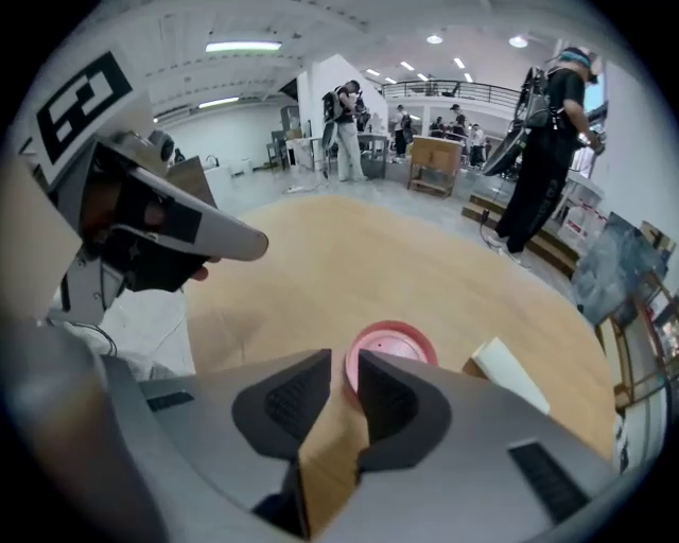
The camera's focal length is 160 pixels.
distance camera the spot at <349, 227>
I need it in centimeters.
33.2
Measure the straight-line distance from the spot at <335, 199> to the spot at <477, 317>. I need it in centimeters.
45.1
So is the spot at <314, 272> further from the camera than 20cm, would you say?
yes
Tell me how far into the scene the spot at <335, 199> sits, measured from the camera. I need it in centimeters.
46.1
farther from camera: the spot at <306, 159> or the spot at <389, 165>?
spot at <306, 159>
